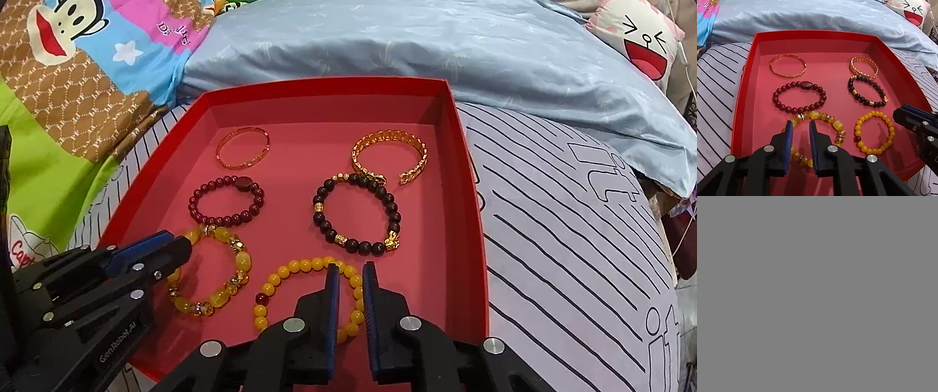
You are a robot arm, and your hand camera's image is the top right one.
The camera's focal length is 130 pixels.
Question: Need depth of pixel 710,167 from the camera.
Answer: about 95 millimetres

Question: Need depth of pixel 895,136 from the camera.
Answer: about 156 millimetres

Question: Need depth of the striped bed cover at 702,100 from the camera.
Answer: about 140 millimetres

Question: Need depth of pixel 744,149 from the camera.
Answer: about 100 millimetres

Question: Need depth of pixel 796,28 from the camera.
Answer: about 317 millimetres

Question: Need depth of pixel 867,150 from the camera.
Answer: about 137 millimetres

